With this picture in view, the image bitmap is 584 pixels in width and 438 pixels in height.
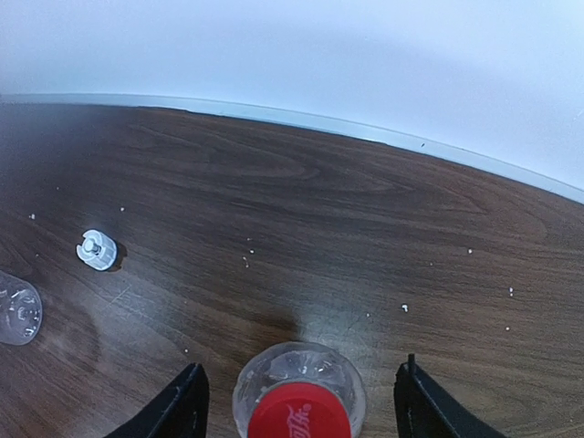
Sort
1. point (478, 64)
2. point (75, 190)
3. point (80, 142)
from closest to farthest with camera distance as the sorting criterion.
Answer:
point (478, 64) < point (75, 190) < point (80, 142)

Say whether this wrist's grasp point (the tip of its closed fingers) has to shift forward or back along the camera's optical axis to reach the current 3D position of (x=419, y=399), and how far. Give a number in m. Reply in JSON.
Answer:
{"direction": "back", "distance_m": 0.020}

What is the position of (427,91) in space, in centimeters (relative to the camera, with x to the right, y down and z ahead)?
(12.7, -12.2, 26.5)

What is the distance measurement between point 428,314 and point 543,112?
0.764ft

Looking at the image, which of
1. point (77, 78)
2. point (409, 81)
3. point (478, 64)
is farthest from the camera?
point (77, 78)

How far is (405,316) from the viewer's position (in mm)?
235

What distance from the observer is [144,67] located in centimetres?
31.3

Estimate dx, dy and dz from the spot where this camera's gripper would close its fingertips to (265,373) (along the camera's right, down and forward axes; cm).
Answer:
(-1.5, 1.1, 2.5)

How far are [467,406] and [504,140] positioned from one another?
0.889 ft

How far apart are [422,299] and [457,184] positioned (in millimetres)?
128

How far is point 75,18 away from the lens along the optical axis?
25.0cm

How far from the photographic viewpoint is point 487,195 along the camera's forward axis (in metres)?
0.283

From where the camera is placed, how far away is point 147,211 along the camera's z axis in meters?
0.278

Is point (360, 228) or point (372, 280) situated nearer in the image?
point (372, 280)

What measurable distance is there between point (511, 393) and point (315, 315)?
0.650 feet

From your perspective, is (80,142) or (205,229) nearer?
(205,229)

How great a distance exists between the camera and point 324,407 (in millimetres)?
74

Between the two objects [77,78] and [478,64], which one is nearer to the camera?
[478,64]

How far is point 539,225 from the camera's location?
26.8cm

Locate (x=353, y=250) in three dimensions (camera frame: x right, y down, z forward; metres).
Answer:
(0.049, 0.028, 0.260)

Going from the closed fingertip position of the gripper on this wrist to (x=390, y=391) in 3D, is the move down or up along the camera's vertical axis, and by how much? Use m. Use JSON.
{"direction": "down", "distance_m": 0.082}

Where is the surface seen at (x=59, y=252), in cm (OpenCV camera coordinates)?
(-24.9, 3.7, 25.8)

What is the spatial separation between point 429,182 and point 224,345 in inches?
9.51

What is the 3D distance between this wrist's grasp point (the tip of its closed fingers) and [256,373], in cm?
3.6

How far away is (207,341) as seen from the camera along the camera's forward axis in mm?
228

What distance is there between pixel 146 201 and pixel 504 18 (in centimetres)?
36.3

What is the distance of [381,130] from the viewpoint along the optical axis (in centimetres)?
32.1
